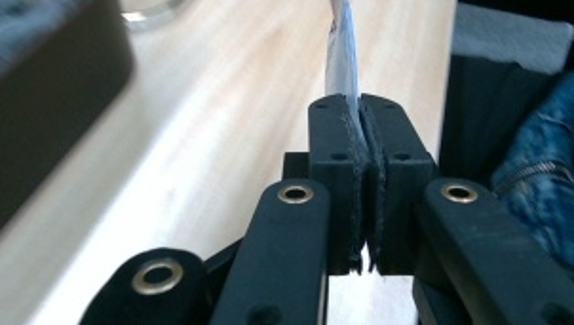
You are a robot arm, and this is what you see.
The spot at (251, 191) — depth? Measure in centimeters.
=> 21.4 centimeters.
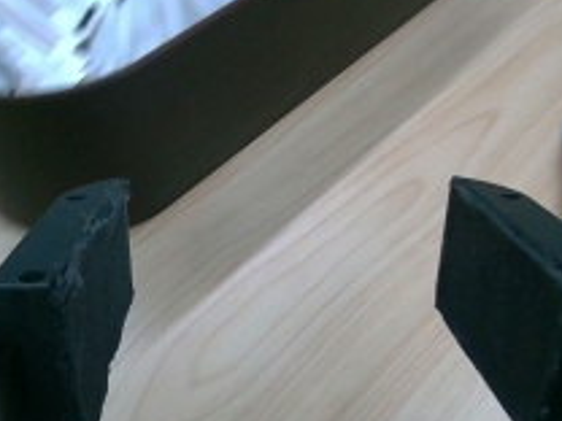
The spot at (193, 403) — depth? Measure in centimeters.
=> 16.2 centimeters.
